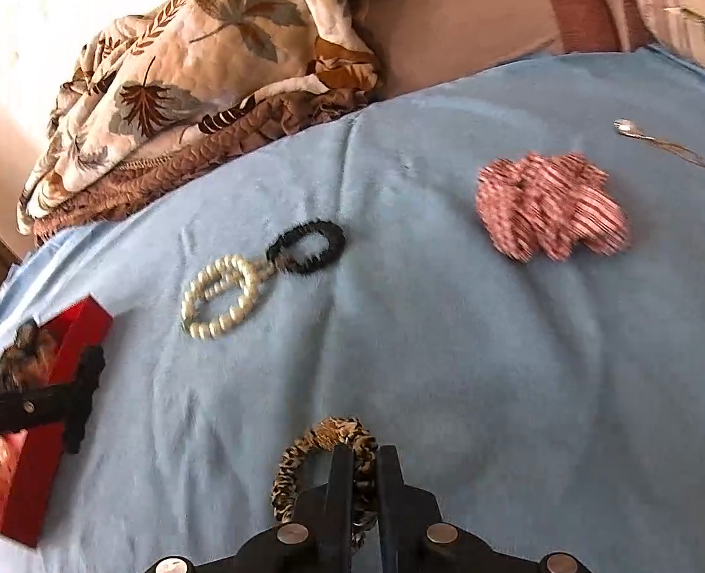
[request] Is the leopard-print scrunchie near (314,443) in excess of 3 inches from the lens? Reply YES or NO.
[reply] YES
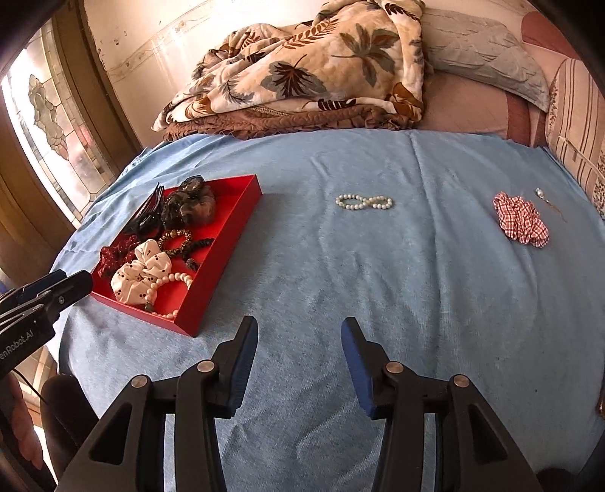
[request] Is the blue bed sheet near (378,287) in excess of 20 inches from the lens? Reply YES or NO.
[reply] NO
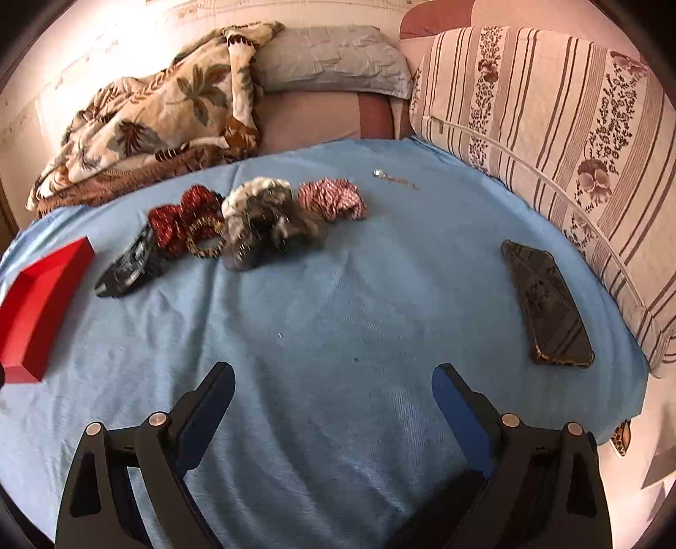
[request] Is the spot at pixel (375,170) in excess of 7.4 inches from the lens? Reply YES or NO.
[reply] YES
